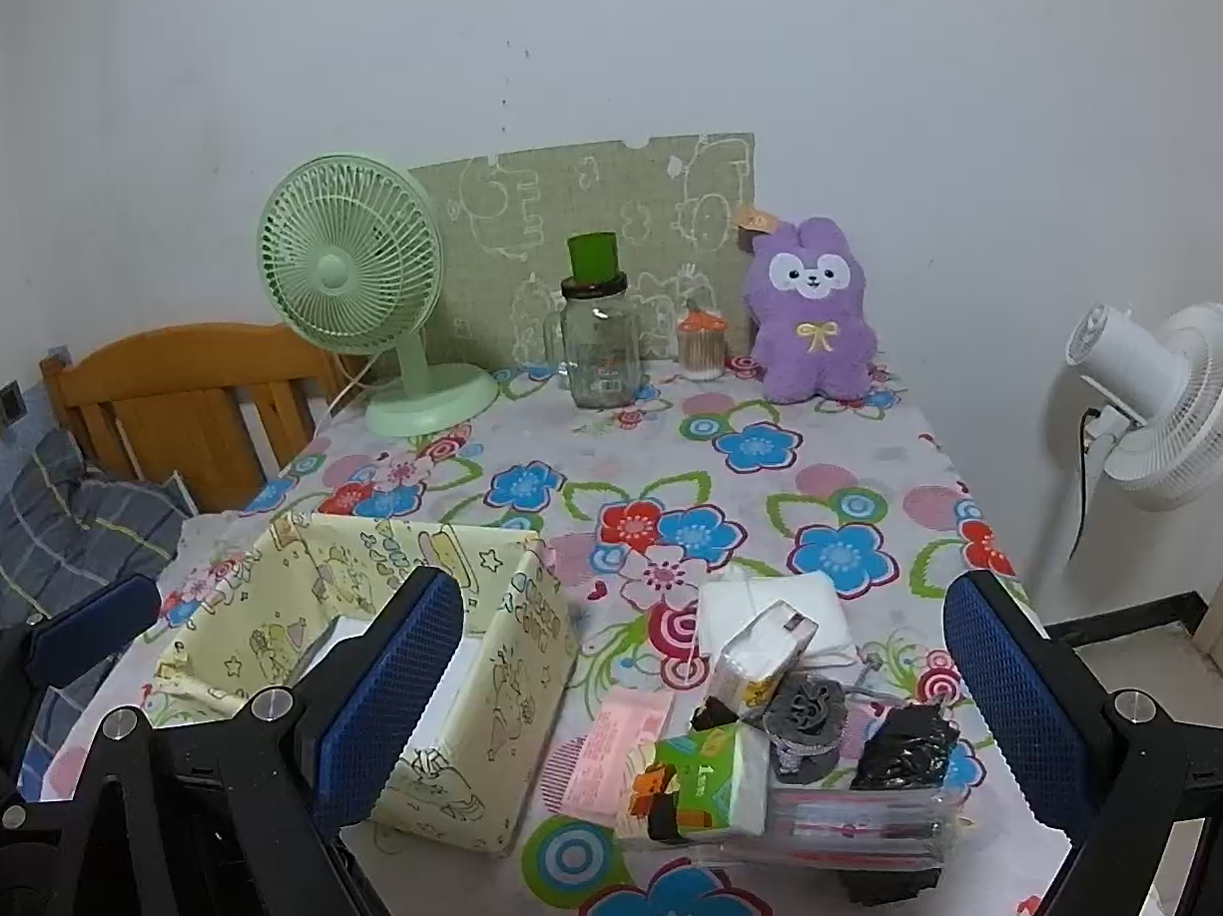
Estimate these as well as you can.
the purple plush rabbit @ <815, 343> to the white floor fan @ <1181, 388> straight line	47.5 cm
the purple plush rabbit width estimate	12.0 cm
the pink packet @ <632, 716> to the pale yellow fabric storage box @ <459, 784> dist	12.5 cm
